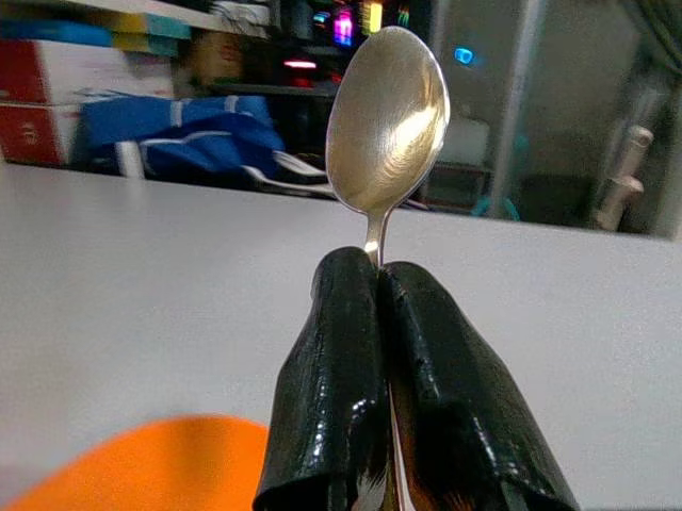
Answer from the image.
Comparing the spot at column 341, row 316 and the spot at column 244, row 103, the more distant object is the spot at column 244, row 103.
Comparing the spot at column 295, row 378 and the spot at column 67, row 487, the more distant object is the spot at column 67, row 487.
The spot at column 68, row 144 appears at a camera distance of 79.8 centimeters.
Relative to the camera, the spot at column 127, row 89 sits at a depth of 87.8 centimeters.
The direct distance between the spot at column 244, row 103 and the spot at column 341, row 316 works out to 73.6 centimeters.
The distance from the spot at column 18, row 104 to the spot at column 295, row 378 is 95.5 centimeters.
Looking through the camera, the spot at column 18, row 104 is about 77.8 centimeters away.
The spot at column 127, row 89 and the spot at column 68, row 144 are 16.8 centimeters apart.
